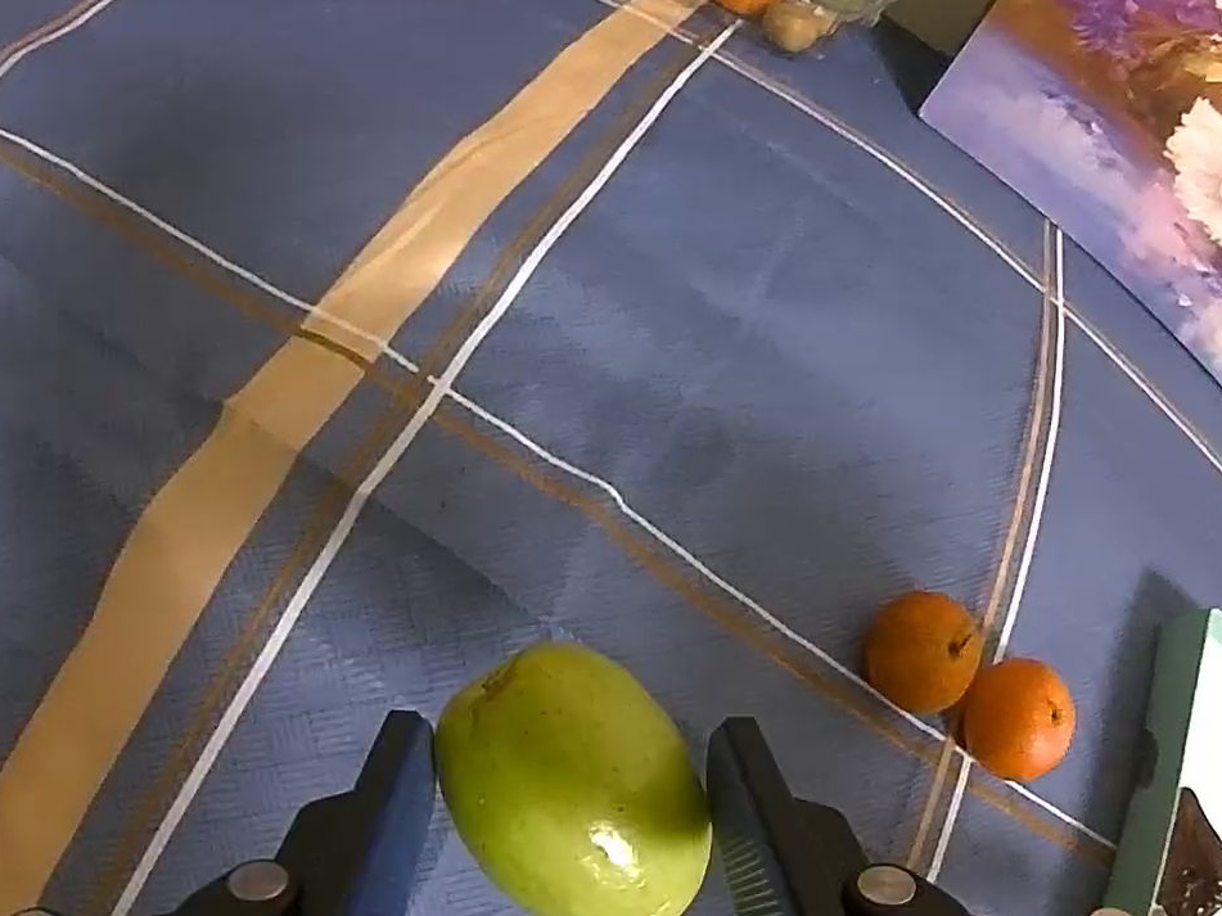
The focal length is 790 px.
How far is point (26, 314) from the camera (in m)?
0.189
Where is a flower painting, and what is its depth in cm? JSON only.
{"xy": [1144, 68], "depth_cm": 25.4}
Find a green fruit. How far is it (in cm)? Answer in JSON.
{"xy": [573, 794], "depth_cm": 10.3}
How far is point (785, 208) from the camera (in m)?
0.274
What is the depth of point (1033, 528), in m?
0.255
